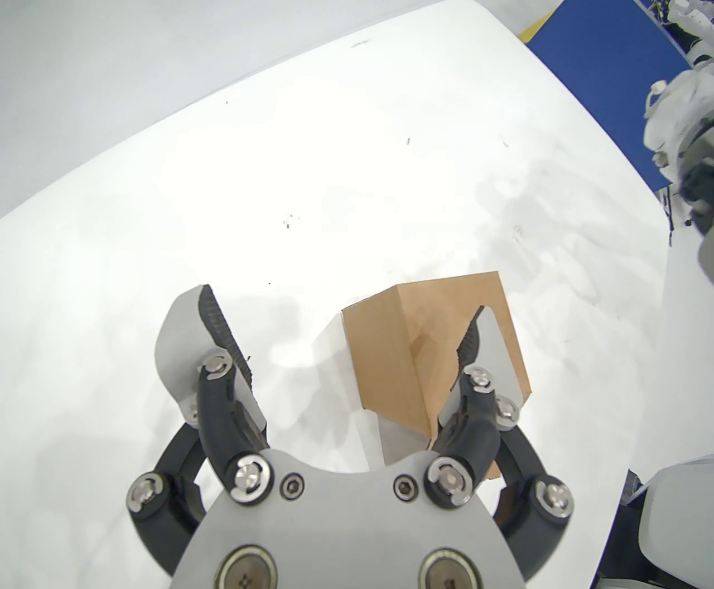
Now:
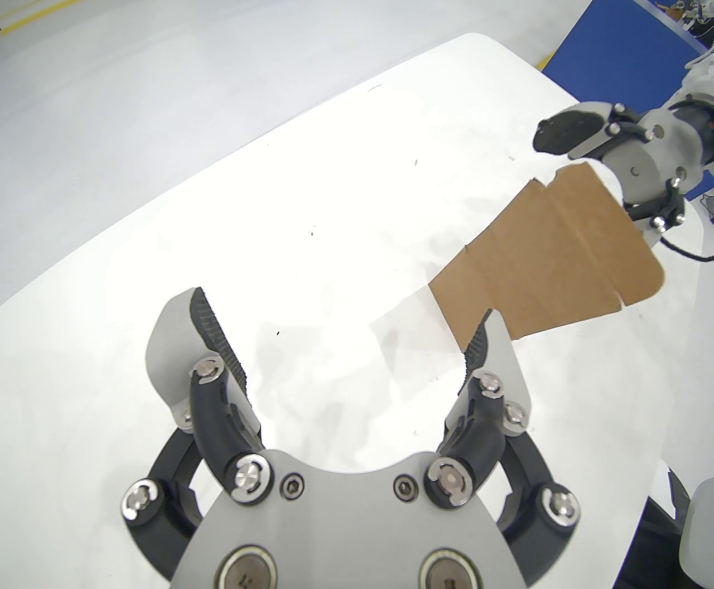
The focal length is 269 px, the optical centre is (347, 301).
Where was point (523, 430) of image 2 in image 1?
on the gripper
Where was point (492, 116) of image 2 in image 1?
[486, 94]
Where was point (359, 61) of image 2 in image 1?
[327, 16]
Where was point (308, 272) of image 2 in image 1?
[284, 276]
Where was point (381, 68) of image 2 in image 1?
[350, 27]
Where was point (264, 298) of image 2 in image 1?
[229, 312]
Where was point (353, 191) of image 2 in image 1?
[338, 172]
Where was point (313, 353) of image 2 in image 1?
[294, 381]
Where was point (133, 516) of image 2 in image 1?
on the gripper
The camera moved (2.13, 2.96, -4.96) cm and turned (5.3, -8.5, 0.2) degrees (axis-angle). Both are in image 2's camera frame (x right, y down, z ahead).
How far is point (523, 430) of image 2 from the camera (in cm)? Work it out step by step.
In image 1: it moves with the camera, so can't triangulate
Depth ≈ 7.7 cm
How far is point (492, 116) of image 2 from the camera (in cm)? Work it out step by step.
In image 1: (486, 94)
Lens distortion: too large to triangulate
Depth ≈ 40.8 cm
